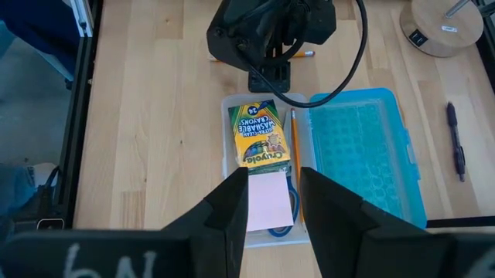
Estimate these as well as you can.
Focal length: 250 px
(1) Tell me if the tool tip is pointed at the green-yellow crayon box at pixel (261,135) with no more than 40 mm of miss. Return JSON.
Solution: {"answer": false}
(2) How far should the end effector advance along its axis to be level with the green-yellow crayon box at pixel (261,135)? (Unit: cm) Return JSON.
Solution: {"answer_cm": 24.5}
